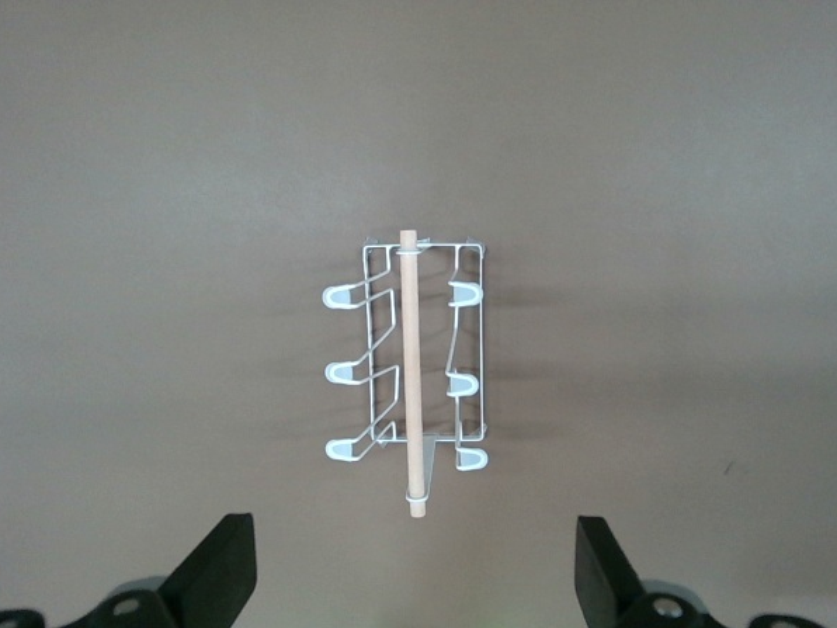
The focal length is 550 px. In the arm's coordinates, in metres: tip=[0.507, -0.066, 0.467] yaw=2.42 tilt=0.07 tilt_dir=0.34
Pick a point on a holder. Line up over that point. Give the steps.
Holder: at (410, 358)
Going straight down, the gripper lands at: (454, 337)
Offset right in the image ≈ -0.032 m
Offset up in the image ≈ 0.006 m, ignoring height (the point only appears below the landing spot because of the viewpoint)
Image right, in the arm's axes = (cos(yaw), sin(yaw)) = (cos(2.42), sin(2.42)) = (-0.751, 0.661)
Image up, in the arm's axes = (-sin(yaw), cos(yaw)) = (-0.661, -0.751)
Move = offset right * image right + offset up * image up = -0.032 * (-0.751, 0.661) + 0.006 * (-0.661, -0.751) = (0.020, -0.026) m
New position = tip + move = (0.507, -0.066) + (0.020, -0.026) = (0.527, -0.092) m
Length of the move = sqrt(0.020^2 + (-0.026)^2) = 0.033 m
Lined up already (within 0.02 m)? 0.033 >= 0.02, so no
